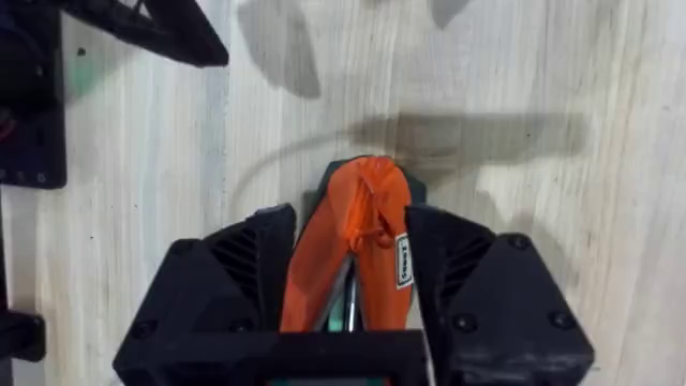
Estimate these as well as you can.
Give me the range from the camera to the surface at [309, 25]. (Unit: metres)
about 0.295 m
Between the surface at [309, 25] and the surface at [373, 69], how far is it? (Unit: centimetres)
about 5.9 cm
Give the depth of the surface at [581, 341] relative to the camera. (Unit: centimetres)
about 10.3 cm
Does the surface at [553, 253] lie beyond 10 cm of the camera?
yes
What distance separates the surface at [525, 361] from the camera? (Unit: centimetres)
about 10.0 cm
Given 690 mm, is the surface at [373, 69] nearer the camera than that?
yes
